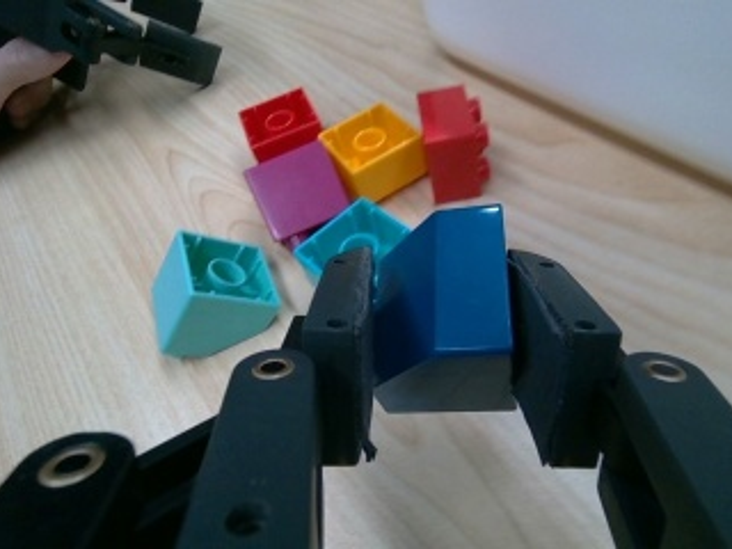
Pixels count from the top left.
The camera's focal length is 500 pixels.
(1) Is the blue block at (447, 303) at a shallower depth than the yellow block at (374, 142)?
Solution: yes
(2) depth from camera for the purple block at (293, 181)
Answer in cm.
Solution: 18.5
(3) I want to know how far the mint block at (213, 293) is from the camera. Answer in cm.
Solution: 15.8
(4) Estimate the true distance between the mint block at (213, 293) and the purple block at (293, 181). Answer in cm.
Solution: 5.3
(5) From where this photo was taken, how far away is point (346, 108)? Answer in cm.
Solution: 25.2
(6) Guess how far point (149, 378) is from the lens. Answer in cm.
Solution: 17.8
